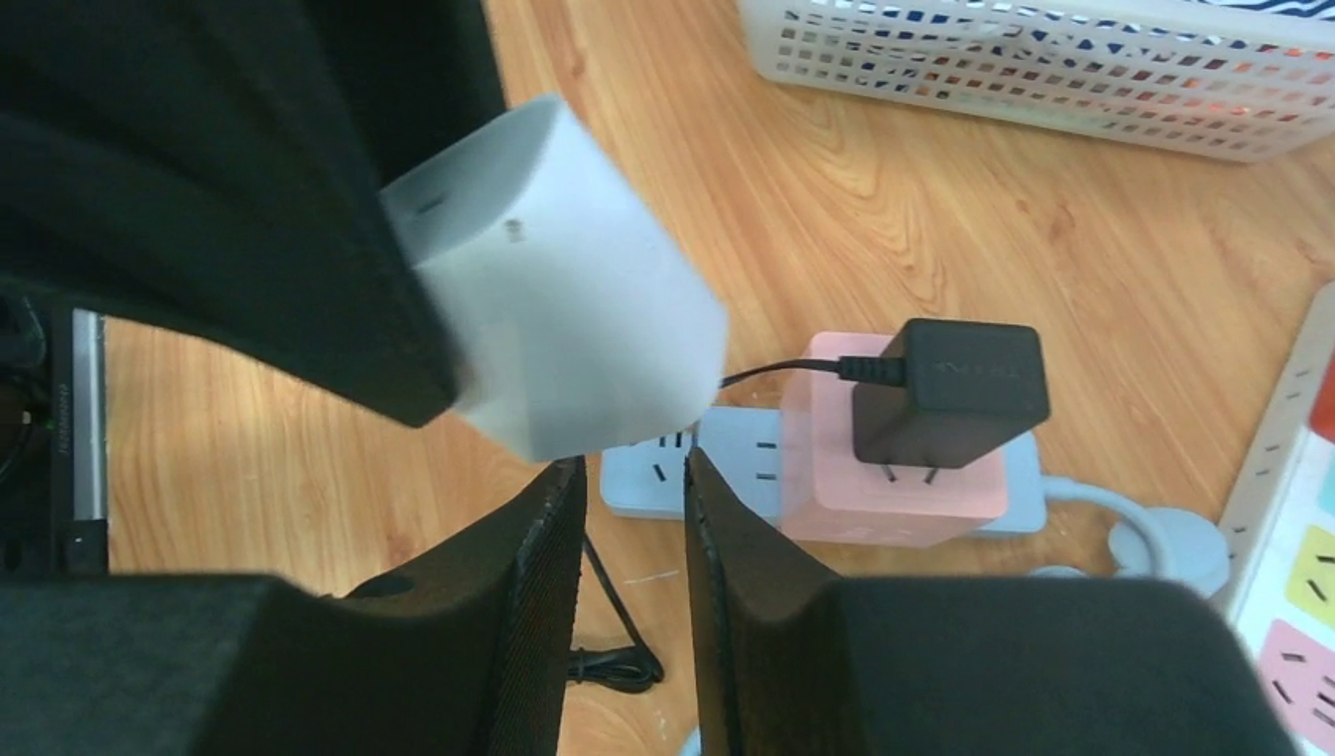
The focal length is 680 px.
<question>In the image, to move the pink socket block @ (855, 503) to the white basket @ (1189, 77), is the direction down or up?
A) up B) down</question>
<answer>A) up</answer>
<question>Taking the white basket @ (1189, 77) as the reference, is the black adapter closer or farther from the camera's point of view?
A) closer B) farther</question>
<answer>A) closer</answer>
<question>Quick check: is the black adapter narrow enough for fingers that open to 0.03 m?
A) Yes B) No</question>
<answer>B) No</answer>
<question>Which side of the image would the black adapter move toward on its way to the white basket @ (1189, 77), the left or the right?
A) right B) left</question>
<answer>A) right</answer>
<question>Toward the pink socket block @ (855, 503): must the white basket @ (1189, 77) shift left or right in the frame?
A) left B) right</question>
<answer>A) left</answer>
<question>The white basket @ (1189, 77) is the goal: which vertical direction on screen gets the black adapter there?
A) down B) up</question>
<answer>B) up</answer>
